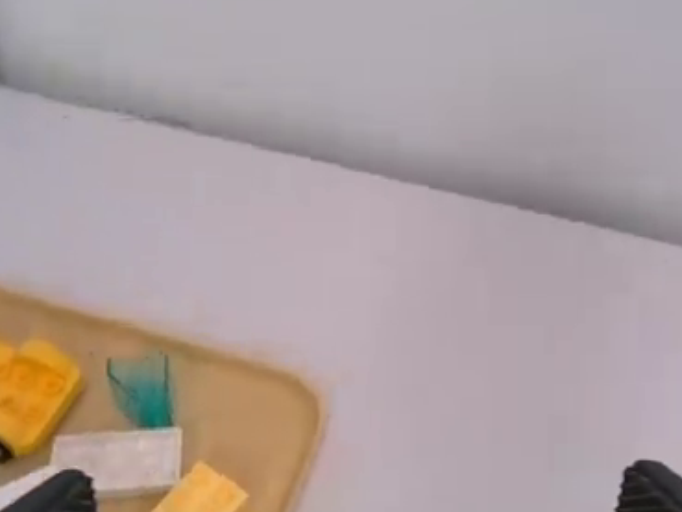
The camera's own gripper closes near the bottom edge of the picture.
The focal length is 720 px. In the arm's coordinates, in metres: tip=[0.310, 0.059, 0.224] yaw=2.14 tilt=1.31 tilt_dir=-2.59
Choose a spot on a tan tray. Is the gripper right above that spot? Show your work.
Tan tray: pixel (281, 424)
Where the gripper would land: below the picture
Error right in the picture ≈ -0.029 m
Error up in the picture ≈ 0.185 m
Picture right, in the arm's axes = (cos(yaw), sin(yaw)) = (cos(2.14), sin(2.14)) = (-0.539, 0.842)
Picture up, in the arm's axes = (-sin(yaw), cos(yaw)) = (-0.842, -0.539)
Move = error right * picture right + error up * picture up = -0.029 * (-0.539, 0.842) + 0.185 * (-0.842, -0.539) = (-0.140, -0.124) m
Goal = tip + move = (0.310, 0.059) + (-0.140, -0.124) = (0.170, -0.065) m
Length of the move = sqrt((-0.140)^2 + (-0.124)^2) = 0.187 m
Lined up (within 0.02 m)? 0.187 >= 0.02, so no
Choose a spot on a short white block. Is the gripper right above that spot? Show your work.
Short white block: pixel (121, 461)
Where the gripper would land: below the picture
Error right in the picture ≈ -0.108 m
Error up in the picture ≈ 0.152 m
Picture right, in the arm's axes = (cos(yaw), sin(yaw)) = (cos(2.14), sin(2.14)) = (-0.539, 0.842)
Picture up, in the arm's axes = (-sin(yaw), cos(yaw)) = (-0.842, -0.539)
Move = error right * picture right + error up * picture up = -0.108 * (-0.539, 0.842) + 0.152 * (-0.842, -0.539) = (-0.070, -0.173) m
Goal = tip + move = (0.310, 0.059) + (-0.070, -0.173) = (0.240, -0.114) m
Length of the move = sqrt((-0.070)^2 + (-0.173)^2) = 0.187 m
Lined up (within 0.02 m)? 0.187 >= 0.02, so no
